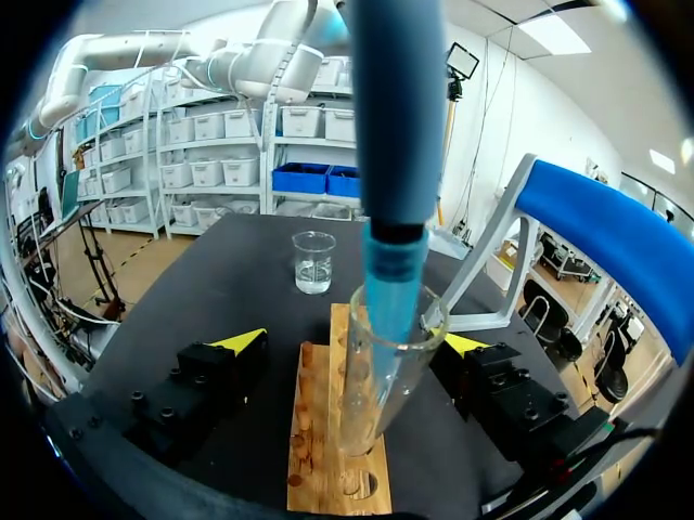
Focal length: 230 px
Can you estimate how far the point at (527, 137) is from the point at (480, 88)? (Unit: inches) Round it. 35
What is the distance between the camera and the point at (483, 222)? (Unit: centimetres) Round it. 249
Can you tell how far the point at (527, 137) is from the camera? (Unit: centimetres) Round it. 193
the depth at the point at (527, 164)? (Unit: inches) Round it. 8
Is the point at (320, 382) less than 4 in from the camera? no
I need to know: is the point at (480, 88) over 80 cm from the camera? yes
